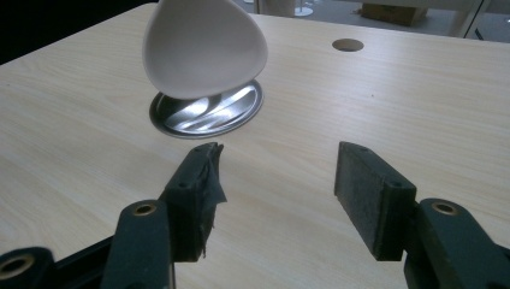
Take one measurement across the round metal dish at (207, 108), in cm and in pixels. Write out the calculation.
Physical size ≈ 13.5 cm
Opposite edges: (151, 119), (260, 105)
Size in the image = √((260 − 151)² + (119 − 105)²) = 110 px
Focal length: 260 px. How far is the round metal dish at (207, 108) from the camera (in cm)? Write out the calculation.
Distance = focal length × physical size ÷ size in the image = 260 × 13.5 ÷ 110 = 31.9 cm
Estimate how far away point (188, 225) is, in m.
0.072
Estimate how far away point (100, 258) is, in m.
0.063
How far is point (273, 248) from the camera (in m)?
0.201
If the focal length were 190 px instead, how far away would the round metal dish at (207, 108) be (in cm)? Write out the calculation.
Distance = focal length × physical size ÷ size in the image = 190 × 13.5 ÷ 110 = 23.3 cm
